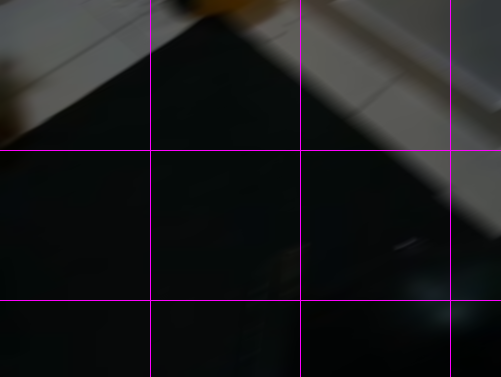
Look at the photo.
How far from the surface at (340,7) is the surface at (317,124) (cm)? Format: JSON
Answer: {"estimate_cm": 26.2}
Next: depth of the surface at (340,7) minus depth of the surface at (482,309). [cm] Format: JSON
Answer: {"estimate_cm": 96.3}
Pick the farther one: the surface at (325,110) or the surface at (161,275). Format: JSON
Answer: {"estimate": "surface at (325,110)"}
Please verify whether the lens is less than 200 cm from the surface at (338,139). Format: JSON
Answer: {"estimate": true}
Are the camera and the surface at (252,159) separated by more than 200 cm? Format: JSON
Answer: {"estimate": false}
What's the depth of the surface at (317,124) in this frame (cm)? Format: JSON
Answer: {"estimate_cm": 99.6}
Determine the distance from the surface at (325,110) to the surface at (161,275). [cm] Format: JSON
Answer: {"estimate_cm": 43.9}
